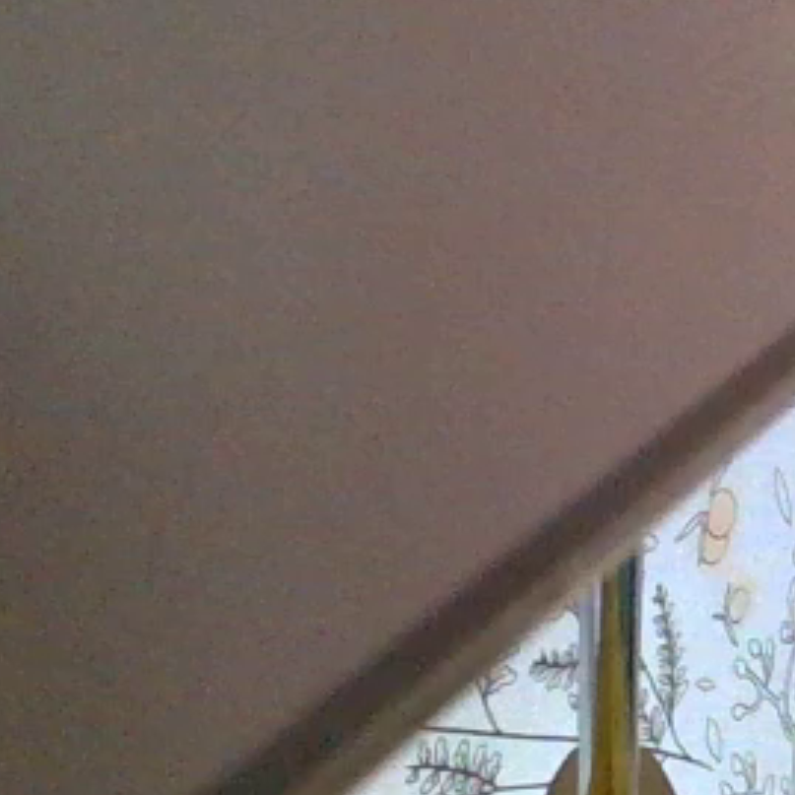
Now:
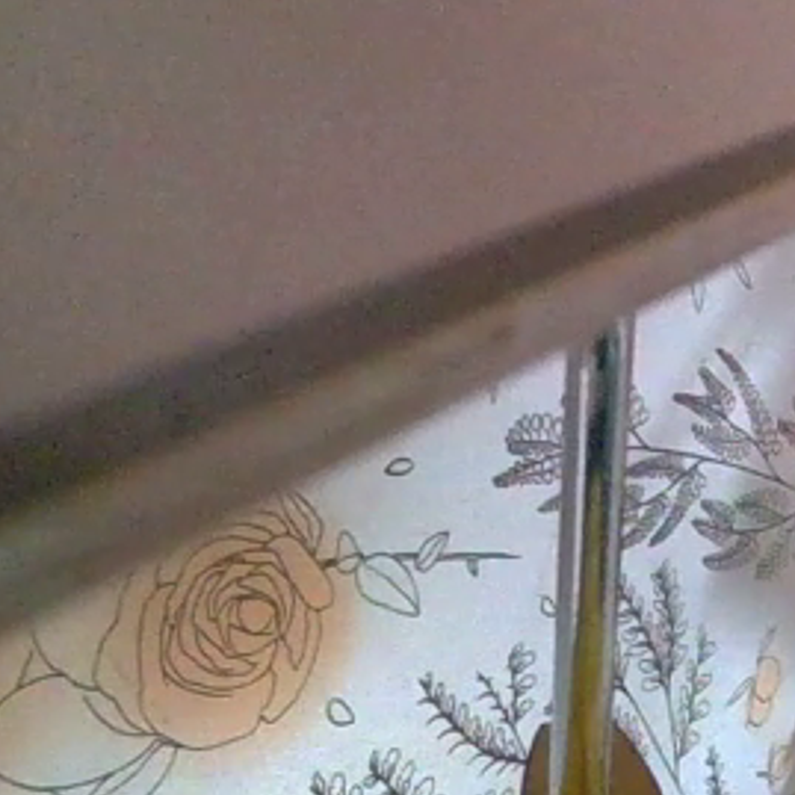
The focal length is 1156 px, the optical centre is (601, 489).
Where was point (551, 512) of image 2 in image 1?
hidden
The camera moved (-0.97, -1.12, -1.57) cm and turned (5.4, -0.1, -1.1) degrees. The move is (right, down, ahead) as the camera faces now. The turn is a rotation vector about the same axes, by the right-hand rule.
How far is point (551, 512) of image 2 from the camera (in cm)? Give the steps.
Match in image 1: hidden, so can't triangulate
Estimated depth: about 16.2 cm
